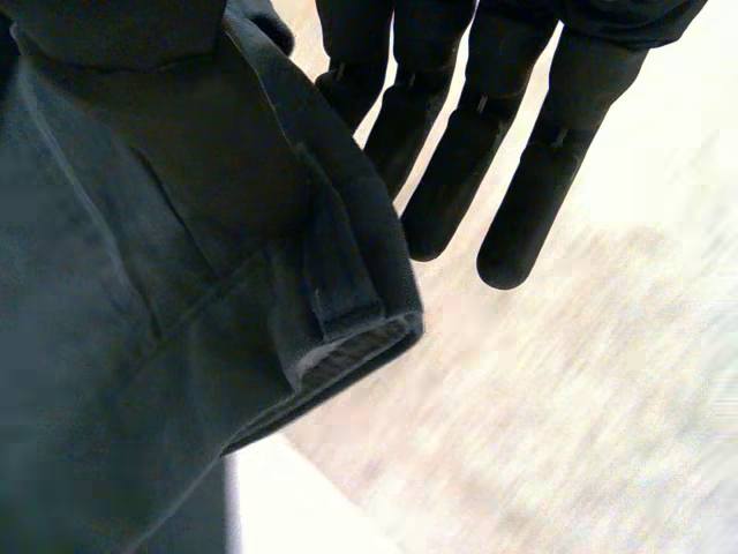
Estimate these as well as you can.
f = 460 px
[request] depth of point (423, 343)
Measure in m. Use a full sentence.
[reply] The range from the camera to point (423, 343) is 0.666 meters.
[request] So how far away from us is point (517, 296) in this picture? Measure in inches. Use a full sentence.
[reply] The distance between the lens and point (517, 296) is 24.9 inches.
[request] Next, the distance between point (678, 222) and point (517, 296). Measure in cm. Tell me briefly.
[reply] Straight-line distance, point (678, 222) to point (517, 296): 21.7 centimeters.
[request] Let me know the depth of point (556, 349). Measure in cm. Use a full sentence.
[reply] The estimated depth of point (556, 349) from the camera is 60.9 centimeters.
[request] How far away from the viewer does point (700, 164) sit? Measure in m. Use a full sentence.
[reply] Seen from the camera, point (700, 164) lies at a depth of 0.560 meters.
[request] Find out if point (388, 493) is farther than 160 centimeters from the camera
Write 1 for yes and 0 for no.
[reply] 0
